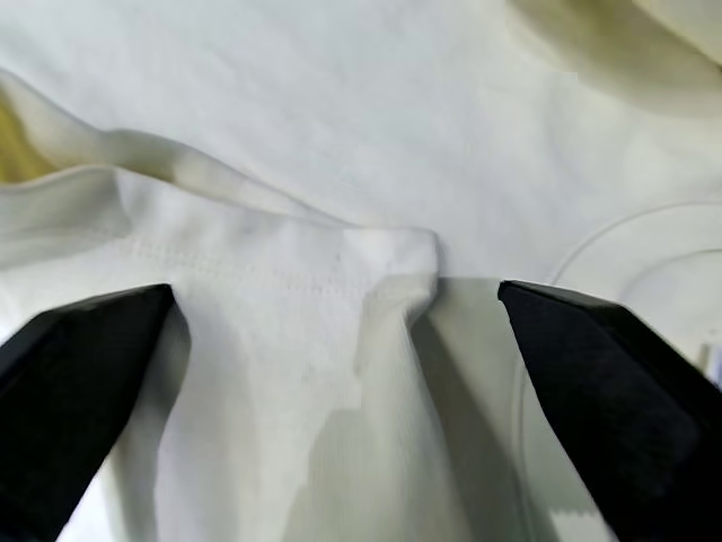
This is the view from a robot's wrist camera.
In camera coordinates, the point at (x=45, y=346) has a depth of 6 cm.
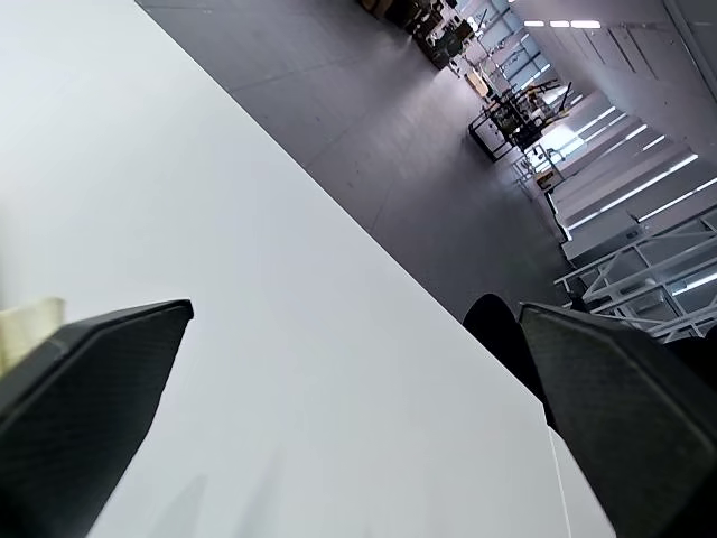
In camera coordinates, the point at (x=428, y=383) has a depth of 32 cm.
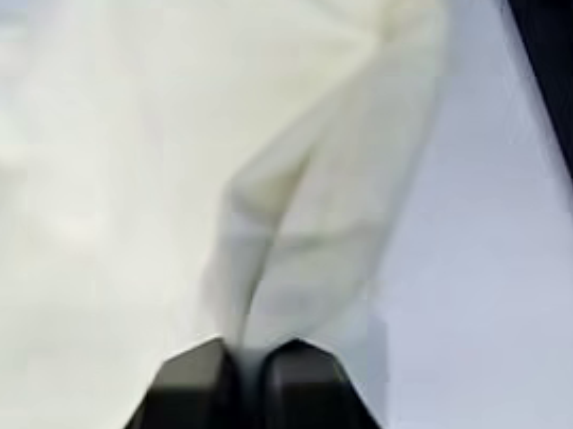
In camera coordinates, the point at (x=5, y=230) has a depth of 23 cm.
